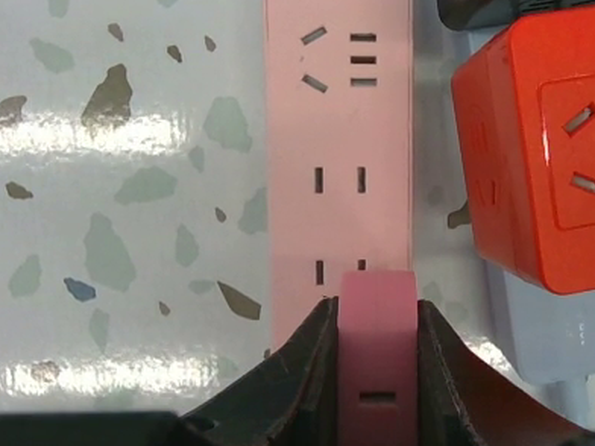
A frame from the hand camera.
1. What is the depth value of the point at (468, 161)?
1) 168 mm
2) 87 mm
1
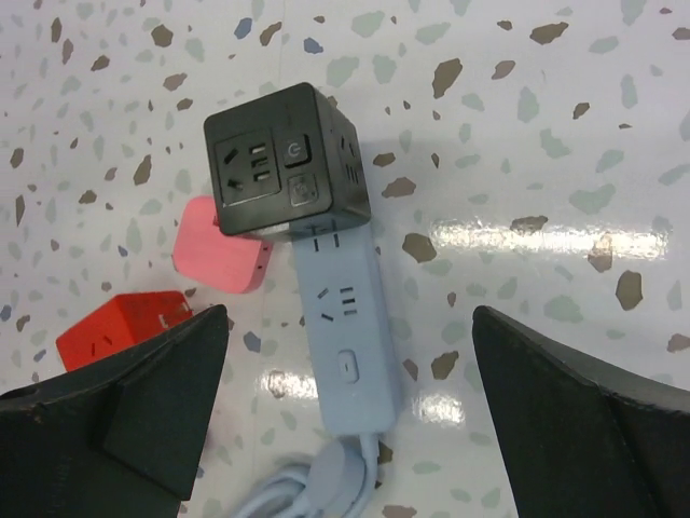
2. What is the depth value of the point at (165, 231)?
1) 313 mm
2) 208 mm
1
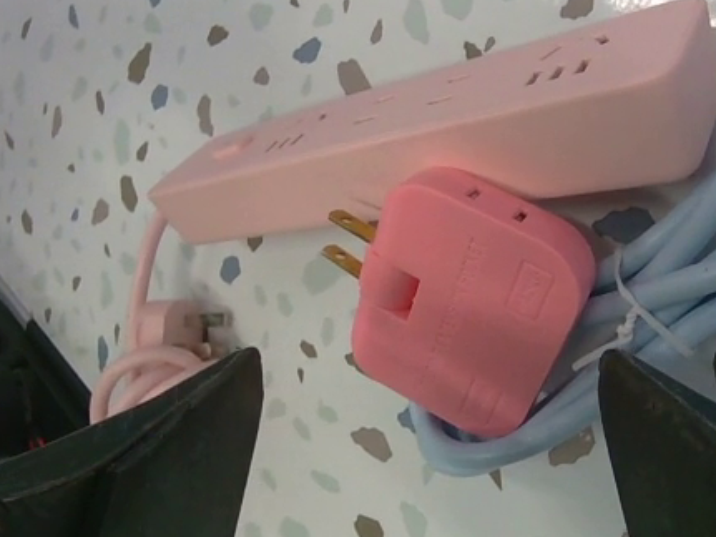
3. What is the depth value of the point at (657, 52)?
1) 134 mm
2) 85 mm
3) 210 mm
1
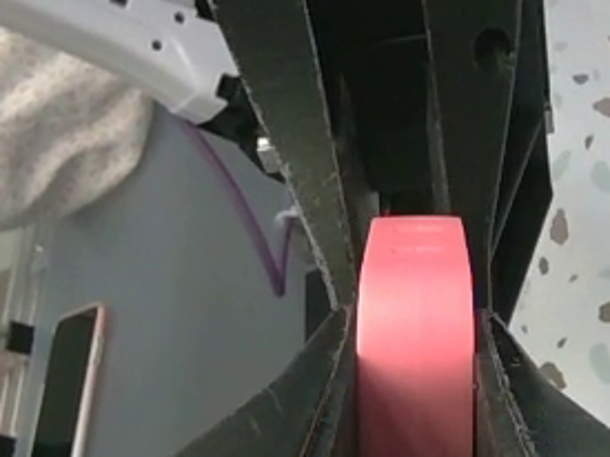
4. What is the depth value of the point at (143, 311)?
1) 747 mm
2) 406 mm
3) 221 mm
1
